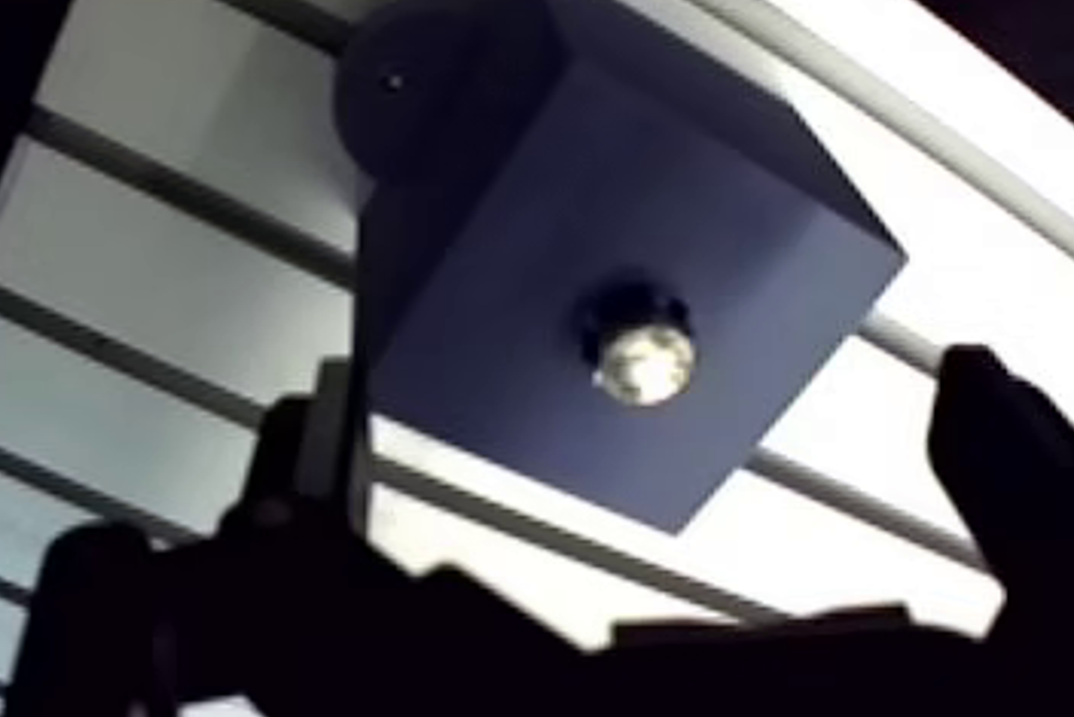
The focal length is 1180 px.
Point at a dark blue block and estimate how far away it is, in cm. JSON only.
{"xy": [584, 160], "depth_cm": 18.8}
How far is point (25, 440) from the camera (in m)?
0.298
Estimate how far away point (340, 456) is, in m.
0.138
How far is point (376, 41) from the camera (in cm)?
24.0
